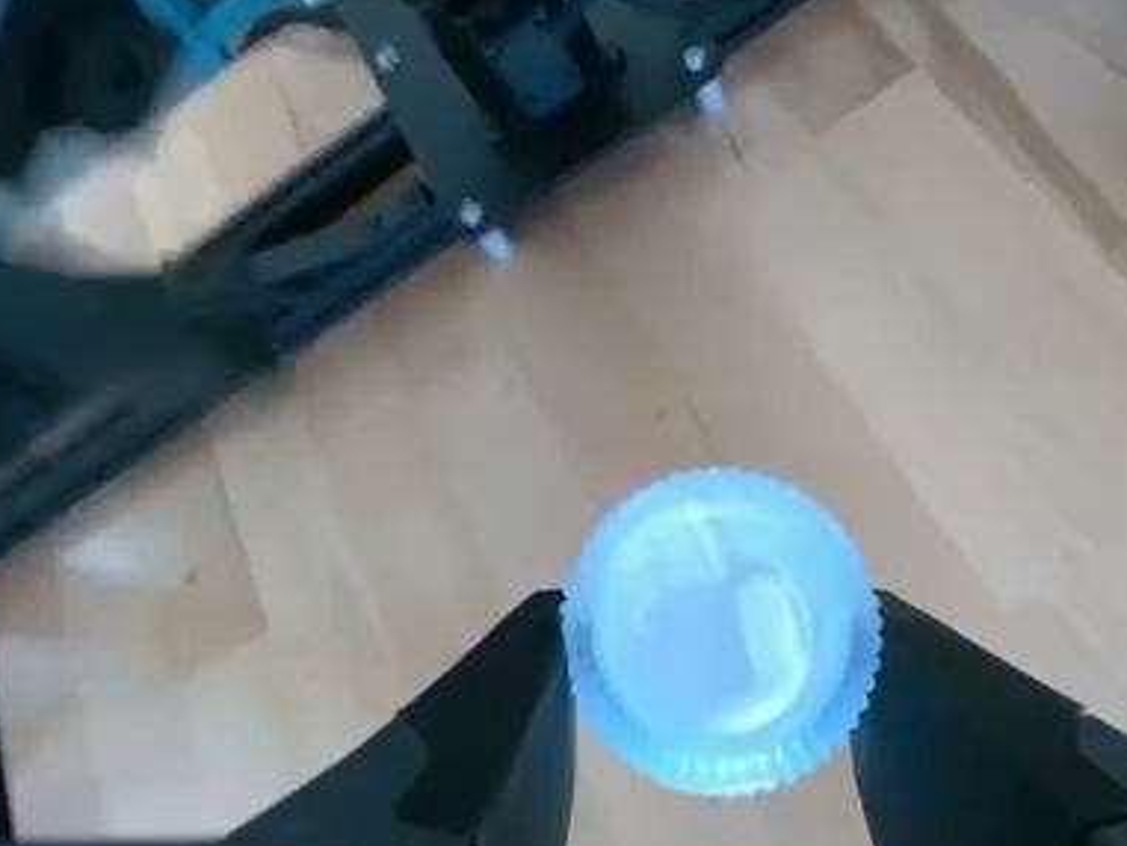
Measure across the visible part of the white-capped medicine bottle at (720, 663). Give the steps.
Physical size ~ 3.1 cm
Opposite edges: (720, 468), (720, 797)
Size in pixels = 797 - 468 = 329 px
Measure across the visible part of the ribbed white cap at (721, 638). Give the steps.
Physical size ~ 3.1 cm
Opposite edges: (721, 468), (721, 797)
Size in pixels = 797 - 468 = 329 px
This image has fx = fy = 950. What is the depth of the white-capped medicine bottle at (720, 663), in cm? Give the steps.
Distance from the camera = focal length * physical size / size in pixels = 950 * 3.1 / 329 = 9.0 cm
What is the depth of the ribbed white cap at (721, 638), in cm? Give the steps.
Distance from the camera = focal length * physical size / size in pixels = 950 * 3.1 / 329 = 9.0 cm
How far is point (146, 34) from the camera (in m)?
0.152
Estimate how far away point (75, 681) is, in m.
0.407
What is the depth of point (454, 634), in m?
0.349
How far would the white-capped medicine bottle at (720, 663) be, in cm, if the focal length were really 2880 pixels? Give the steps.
Distance from the camera = focal length * physical size / size in pixels = 2880 * 3.1 / 329 = 27.1 cm
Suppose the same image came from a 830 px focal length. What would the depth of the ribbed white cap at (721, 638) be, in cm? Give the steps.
Distance from the camera = focal length * physical size / size in pixels = 830 * 3.1 / 329 = 7.8 cm
